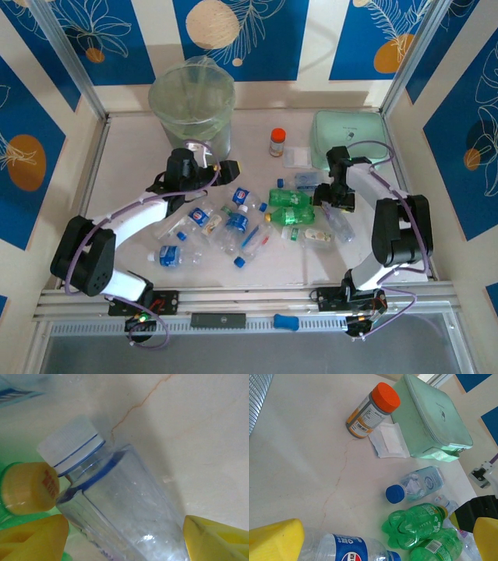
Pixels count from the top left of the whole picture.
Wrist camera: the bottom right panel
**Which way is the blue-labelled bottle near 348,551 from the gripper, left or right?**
Left

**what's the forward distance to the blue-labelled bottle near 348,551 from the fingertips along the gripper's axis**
About 0.056 meters

